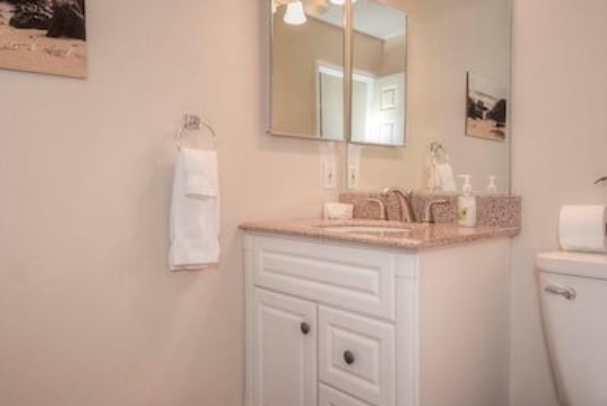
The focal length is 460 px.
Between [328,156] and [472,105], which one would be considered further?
[328,156]

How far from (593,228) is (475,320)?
413 millimetres

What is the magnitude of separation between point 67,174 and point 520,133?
4.68 ft

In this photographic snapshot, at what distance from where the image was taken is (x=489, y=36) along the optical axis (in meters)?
1.57

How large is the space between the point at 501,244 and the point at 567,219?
0.23 meters

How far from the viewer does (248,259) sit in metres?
1.72

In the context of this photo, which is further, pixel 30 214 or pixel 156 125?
pixel 156 125

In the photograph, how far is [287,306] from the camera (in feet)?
5.08

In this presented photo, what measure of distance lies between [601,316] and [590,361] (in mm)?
125

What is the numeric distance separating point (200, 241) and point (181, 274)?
156mm

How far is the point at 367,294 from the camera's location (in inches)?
50.4

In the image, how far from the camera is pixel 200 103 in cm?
161

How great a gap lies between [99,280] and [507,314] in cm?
132

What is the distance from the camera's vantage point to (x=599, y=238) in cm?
123

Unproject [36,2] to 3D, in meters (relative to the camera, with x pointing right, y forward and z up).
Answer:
(-0.74, 1.26, 0.56)

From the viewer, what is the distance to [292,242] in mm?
1521

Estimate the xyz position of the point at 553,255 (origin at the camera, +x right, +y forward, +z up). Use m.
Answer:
(0.68, 1.25, -0.14)

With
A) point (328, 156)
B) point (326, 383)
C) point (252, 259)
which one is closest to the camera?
point (326, 383)

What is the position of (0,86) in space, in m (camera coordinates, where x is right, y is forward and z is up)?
(-0.81, 1.22, 0.31)

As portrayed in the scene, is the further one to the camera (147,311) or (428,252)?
(147,311)

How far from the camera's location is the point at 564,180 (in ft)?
4.61

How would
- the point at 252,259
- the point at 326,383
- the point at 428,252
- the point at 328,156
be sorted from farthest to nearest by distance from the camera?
the point at 328,156
the point at 252,259
the point at 326,383
the point at 428,252

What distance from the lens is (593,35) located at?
1333 mm
